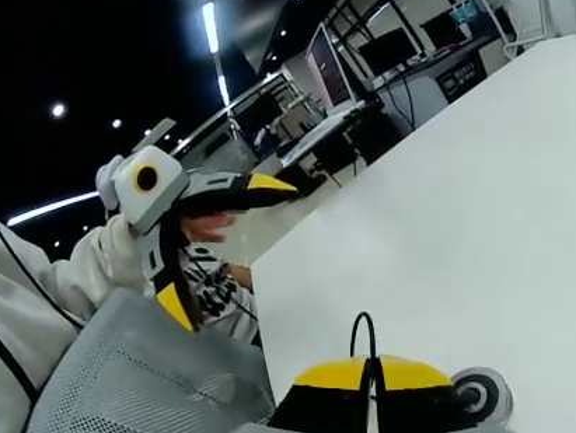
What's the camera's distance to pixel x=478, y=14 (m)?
Around 1.68 m.
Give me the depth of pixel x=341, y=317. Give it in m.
Around 0.29 m.
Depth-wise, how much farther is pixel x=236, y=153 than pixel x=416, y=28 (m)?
Around 2.33 m.
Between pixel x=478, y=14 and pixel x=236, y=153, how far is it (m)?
Around 4.62 m.
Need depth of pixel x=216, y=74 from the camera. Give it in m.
Around 4.55 m.
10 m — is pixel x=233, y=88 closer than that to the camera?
Yes.
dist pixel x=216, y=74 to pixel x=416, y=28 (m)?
Around 3.23 m.
